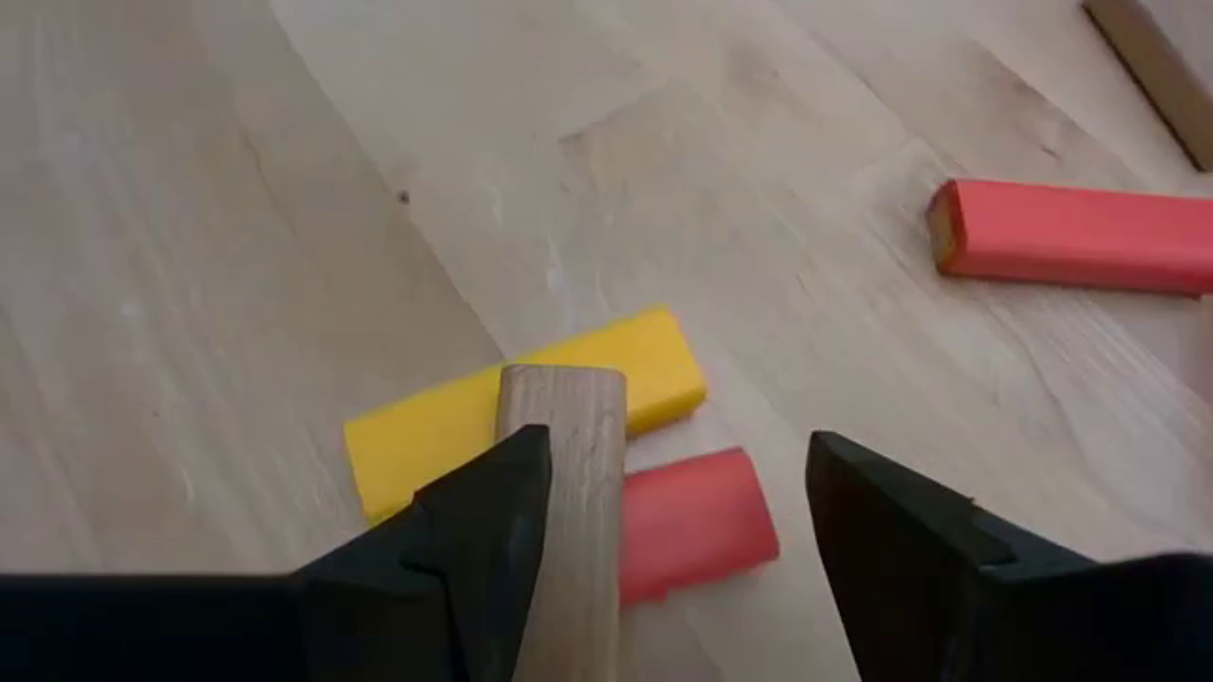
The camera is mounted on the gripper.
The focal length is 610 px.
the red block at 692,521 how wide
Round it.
3 cm
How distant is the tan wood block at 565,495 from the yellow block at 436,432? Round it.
3 cm
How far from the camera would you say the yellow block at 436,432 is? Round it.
12 cm
